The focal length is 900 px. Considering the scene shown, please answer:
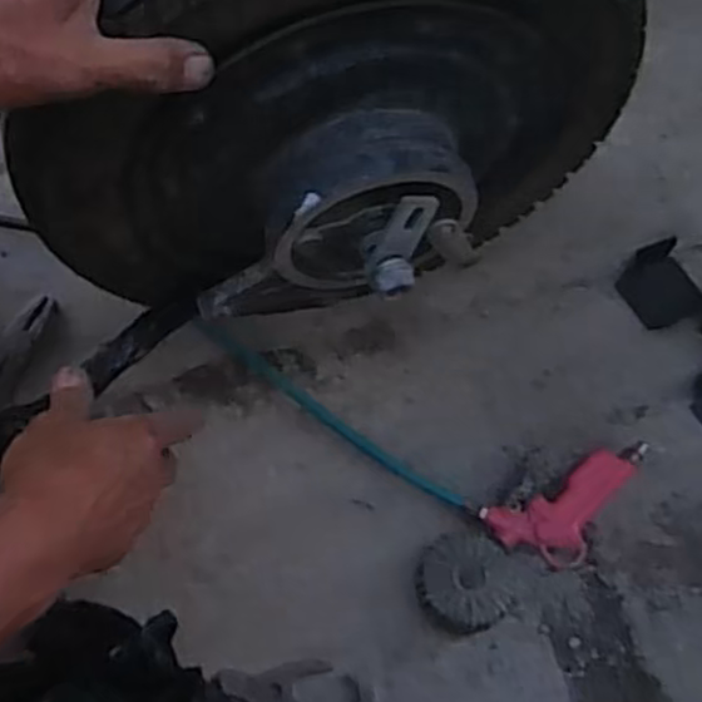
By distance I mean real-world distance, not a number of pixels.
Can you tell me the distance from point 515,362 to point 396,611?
243mm

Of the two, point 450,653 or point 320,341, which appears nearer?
point 450,653

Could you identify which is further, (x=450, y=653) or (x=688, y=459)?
(x=688, y=459)

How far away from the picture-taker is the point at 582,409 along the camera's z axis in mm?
779

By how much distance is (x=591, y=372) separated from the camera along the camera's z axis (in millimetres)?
797

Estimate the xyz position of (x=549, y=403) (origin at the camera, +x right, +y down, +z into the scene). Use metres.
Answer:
(0.173, 0.045, 0.779)

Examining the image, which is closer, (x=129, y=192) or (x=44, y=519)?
(x=44, y=519)

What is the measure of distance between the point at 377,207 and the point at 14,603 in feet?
0.91

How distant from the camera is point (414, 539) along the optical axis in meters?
0.71

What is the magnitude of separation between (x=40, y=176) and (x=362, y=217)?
178mm

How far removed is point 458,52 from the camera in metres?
0.48

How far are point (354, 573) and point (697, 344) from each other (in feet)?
1.23

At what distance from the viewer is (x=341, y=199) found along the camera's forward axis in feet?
1.59

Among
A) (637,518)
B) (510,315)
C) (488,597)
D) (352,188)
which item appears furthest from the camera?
(510,315)

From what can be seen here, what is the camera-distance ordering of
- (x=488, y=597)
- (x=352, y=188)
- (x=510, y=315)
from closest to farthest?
(x=352, y=188), (x=488, y=597), (x=510, y=315)

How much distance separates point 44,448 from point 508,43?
32.6 centimetres

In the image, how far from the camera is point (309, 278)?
564 millimetres

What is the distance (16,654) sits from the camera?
61.3 cm

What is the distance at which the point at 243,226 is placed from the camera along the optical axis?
1.865 ft

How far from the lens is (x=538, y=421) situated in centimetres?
76.8

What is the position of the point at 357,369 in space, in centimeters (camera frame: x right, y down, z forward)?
(0.6, 1.6, 78.6)

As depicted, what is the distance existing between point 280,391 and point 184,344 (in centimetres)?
9.3

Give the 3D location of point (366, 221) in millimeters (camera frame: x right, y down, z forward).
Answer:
(9, -76, 521)
